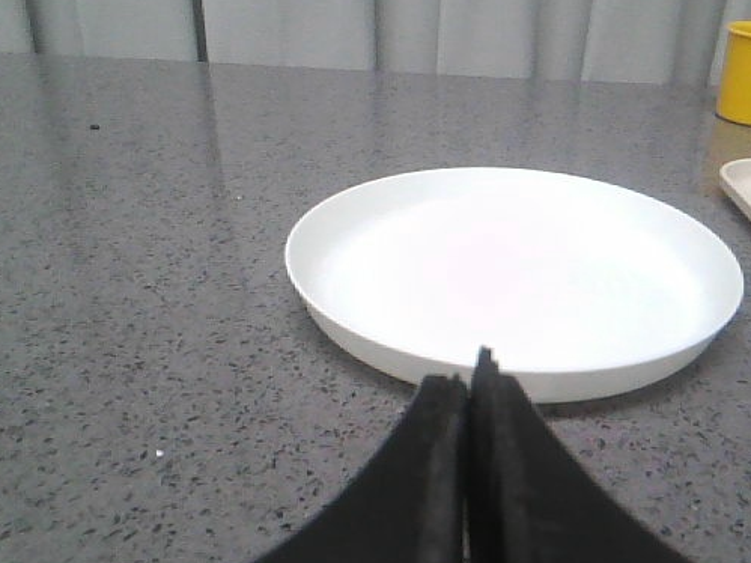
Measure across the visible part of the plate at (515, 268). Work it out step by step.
Physical size ≈ 17.2 cm
Edge pixels: (284, 247), (733, 317)
Size in the image = √((733 - 284)² + (317 - 247)²) = 454 px
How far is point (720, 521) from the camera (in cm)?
20.2
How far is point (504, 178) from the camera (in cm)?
39.3
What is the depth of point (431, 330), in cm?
27.9
